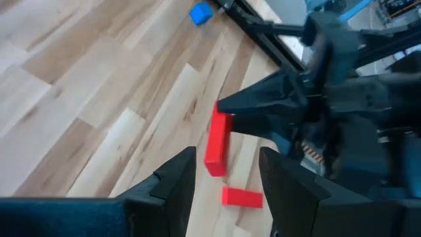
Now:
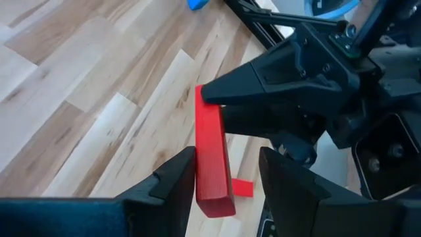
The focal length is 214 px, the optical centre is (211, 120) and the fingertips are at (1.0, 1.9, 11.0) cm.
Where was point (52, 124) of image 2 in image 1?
[65, 141]
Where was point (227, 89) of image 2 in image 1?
[235, 103]
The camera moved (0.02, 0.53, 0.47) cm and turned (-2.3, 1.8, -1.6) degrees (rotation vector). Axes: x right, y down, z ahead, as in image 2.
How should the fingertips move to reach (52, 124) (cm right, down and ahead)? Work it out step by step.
Match in image 1: (65, 141)
Lens distortion: small
Corrected for the turn = (65, 141) rotated by (2.3, -1.8, 1.6) degrees = (55, 128)
Parallax in y = 128 - 124 = 4 px, too small to triangulate
Depth by eye: about 25.6 cm
Right of the camera: about -19.4 cm
Down from the camera: about 0.5 cm
From the fingertips = (right, down, depth) - fingertips = (-19.4, 0.5, 25.6) - (1.0, 1.9, 11.0) = (-20.4, -1.4, 14.6) cm
Between the fingers? no
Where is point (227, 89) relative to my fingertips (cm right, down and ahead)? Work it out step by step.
Match in image 1: (235, 103)
Lens distortion: small
Corrected for the turn = (235, 103) rotated by (2.3, -1.8, 1.6) degrees = (229, 95)
Parallax in y = 95 - 89 = 6 px, too small to triangulate
Depth by eye: about 12.9 cm
Right of the camera = (x - centre x) * depth / focal length = (227 - 211) * 12.9 / 214 = 1.0 cm
Down from the camera = (y - centre y) * depth / focal length = (89 - 120) * 12.9 / 214 = -1.9 cm
From the fingertips = (right, down, depth) - fingertips = (1.0, -1.9, 12.9) - (1.0, 1.9, 11.0) = (0.0, -3.8, 1.9) cm
Between the fingers? no
